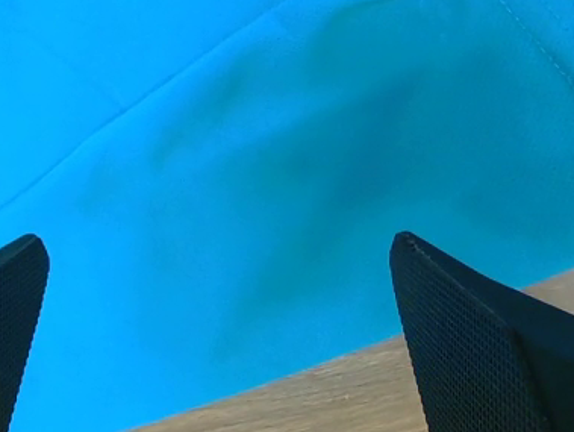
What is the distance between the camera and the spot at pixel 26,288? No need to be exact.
It's 13 cm away.

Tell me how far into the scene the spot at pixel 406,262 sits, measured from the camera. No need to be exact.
It's 14 cm away.

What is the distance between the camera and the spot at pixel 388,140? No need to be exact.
The spot at pixel 388,140 sits about 19 cm away.

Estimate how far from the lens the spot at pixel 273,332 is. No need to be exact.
22 cm.

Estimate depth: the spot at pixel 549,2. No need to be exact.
Approximately 17 cm.

